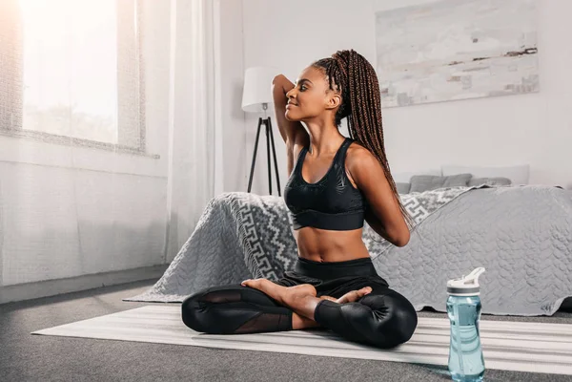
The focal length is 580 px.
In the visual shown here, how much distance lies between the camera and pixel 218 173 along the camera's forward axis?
4.77 meters

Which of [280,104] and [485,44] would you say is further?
[485,44]

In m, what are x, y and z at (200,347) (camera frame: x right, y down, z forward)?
(-0.22, 0.41, 1.52)

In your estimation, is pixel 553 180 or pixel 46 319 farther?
pixel 553 180

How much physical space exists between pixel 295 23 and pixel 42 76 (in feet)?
8.67

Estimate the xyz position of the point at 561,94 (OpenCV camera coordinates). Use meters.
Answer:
(1.96, -0.69, 4.09)

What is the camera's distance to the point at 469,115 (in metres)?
4.32

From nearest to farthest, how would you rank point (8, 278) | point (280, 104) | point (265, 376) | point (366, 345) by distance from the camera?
point (265, 376) → point (366, 345) → point (280, 104) → point (8, 278)

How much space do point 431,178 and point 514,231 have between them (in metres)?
1.74

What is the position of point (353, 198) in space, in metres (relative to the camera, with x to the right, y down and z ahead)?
(0.19, 0.02, 1.61)

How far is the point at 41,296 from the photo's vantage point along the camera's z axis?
2822 mm

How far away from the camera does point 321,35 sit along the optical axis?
488 cm

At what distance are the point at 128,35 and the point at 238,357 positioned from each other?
2673 mm

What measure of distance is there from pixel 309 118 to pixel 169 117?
2404 mm

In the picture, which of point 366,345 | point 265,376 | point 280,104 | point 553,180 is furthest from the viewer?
point 553,180

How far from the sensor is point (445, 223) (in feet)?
7.40

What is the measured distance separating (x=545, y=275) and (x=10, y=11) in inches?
101

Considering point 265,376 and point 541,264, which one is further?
point 541,264

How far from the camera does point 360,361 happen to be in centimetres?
132

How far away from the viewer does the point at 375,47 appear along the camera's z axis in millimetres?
4641

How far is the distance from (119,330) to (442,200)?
1.32 m

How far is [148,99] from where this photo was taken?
368cm

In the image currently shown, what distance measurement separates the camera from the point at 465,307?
1.09 meters
